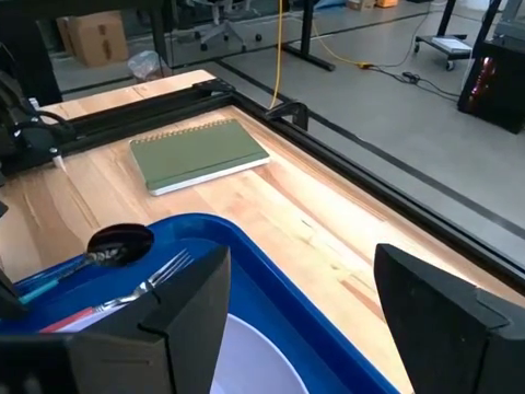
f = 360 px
Relative to the gripper's fingertips, the tray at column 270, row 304 is positioned 1.4 centimeters to the left, 16.6 centimeters down and 19.2 centimeters forward.
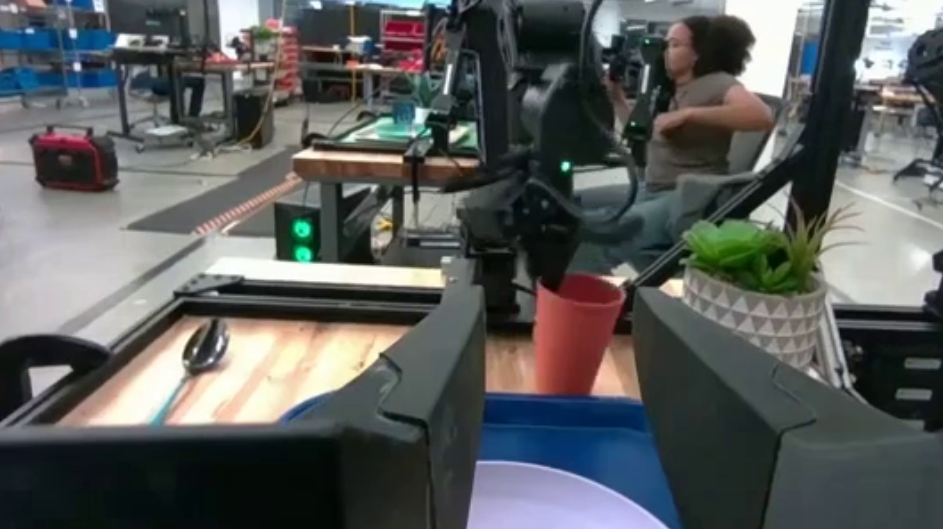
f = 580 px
Relative to the gripper's fingertips, the plate at column 530, row 497 is positioned 0.5 centimeters to the left, 25.7 centimeters down and 20.6 centimeters forward.
